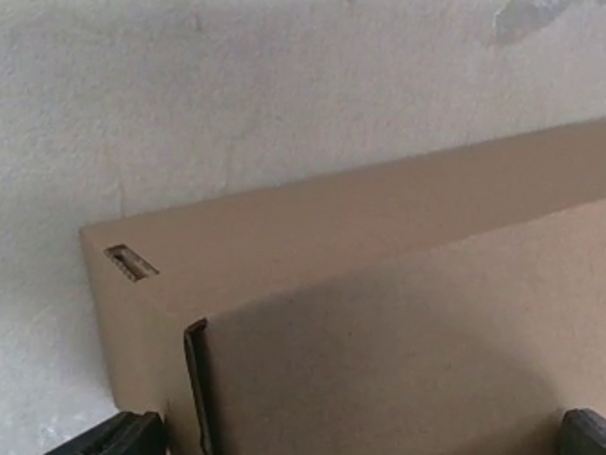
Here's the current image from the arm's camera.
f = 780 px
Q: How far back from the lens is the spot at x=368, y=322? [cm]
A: The camera is 12.6 centimetres from the spot at x=368, y=322.
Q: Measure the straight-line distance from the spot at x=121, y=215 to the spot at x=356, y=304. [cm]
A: About 9.7 centimetres, straight-line.
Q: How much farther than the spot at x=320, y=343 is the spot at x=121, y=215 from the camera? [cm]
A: Looks like 8.2 centimetres.
